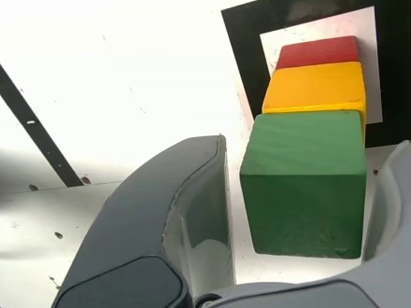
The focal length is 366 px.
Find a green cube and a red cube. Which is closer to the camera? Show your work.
Green cube: pixel (304, 183), depth ≈ 11.0 cm
Red cube: pixel (318, 49), depth ≈ 19.2 cm
Comparison: 11.0 < 19.2
Closer to the camera: green cube
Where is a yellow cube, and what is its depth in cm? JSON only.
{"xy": [313, 88], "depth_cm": 15.3}
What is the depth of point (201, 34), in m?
0.216
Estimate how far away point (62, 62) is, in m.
0.250
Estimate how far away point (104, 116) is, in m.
0.272
